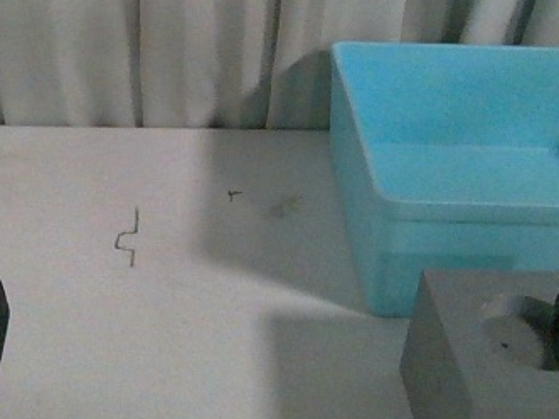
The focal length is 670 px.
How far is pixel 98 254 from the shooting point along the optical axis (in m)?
0.497

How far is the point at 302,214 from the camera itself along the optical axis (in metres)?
0.555

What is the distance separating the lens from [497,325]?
1.214 ft

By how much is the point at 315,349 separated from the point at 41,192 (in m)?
0.268

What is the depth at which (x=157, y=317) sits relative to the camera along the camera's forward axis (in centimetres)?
45.4

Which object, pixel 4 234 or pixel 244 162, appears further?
pixel 244 162

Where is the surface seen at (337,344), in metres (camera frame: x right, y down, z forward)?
(0.036, 0.086, 0.448)

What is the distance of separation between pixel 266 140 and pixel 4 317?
551 millimetres

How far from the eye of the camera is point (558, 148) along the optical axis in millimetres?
663

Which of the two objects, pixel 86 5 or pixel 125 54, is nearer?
pixel 86 5

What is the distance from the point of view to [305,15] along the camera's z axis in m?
0.573

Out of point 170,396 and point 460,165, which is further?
point 460,165

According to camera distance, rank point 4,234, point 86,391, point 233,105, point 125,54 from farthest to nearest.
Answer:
point 233,105 > point 125,54 > point 4,234 > point 86,391

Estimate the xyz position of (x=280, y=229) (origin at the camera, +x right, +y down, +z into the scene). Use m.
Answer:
(0.000, 0.015, 0.537)

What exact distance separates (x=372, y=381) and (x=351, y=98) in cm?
20.1

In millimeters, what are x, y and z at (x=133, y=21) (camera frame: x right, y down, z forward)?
(-128, -166, 572)

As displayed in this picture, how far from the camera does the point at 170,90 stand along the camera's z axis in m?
0.620

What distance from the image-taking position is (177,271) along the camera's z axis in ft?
1.606

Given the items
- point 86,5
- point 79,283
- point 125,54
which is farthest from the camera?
point 125,54

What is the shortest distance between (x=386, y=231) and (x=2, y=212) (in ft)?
1.005

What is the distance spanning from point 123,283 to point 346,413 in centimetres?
17.6

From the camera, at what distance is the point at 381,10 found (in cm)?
58.4

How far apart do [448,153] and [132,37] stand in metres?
0.311
